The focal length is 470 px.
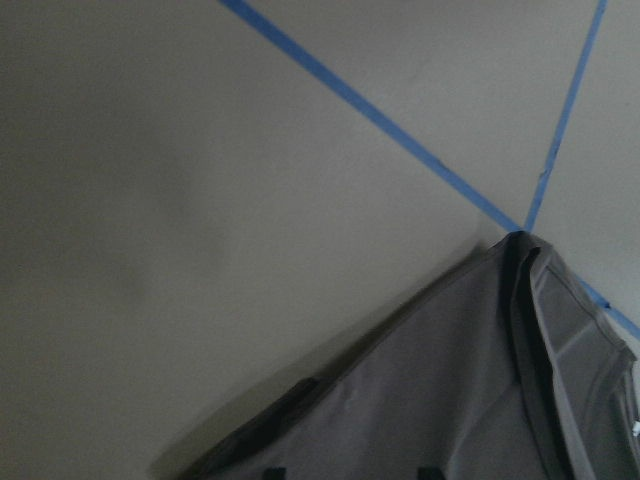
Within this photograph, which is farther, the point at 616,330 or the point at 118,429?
the point at 616,330

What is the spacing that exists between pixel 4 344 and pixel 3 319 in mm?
11

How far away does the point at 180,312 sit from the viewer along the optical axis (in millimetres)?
237

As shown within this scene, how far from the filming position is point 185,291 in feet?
0.78

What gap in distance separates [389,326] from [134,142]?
0.18 m

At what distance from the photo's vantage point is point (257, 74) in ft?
0.85

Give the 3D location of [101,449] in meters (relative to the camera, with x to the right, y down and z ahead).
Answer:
(-0.104, 0.098, 0.221)

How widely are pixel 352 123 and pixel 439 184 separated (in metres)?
0.08

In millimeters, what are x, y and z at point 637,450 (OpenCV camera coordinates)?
(298, 195, 433)

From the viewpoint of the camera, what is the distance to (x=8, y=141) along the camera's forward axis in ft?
0.67

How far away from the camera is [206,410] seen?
0.799 ft

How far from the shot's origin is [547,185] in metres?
0.38

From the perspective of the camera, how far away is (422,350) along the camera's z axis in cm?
31.1

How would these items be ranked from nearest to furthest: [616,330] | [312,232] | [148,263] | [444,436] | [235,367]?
1. [148,263]
2. [235,367]
3. [312,232]
4. [444,436]
5. [616,330]

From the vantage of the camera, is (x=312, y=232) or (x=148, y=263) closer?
(x=148, y=263)

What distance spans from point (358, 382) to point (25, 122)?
0.728 feet

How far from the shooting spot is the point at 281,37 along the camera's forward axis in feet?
0.87

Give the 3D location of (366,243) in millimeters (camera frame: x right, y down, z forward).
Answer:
(29, 0, 290)

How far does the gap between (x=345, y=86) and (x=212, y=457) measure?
0.22 meters

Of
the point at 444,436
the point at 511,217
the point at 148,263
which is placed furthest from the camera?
the point at 511,217

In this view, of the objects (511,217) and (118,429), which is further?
(511,217)

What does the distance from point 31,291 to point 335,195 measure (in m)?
0.16

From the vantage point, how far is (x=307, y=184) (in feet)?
0.89
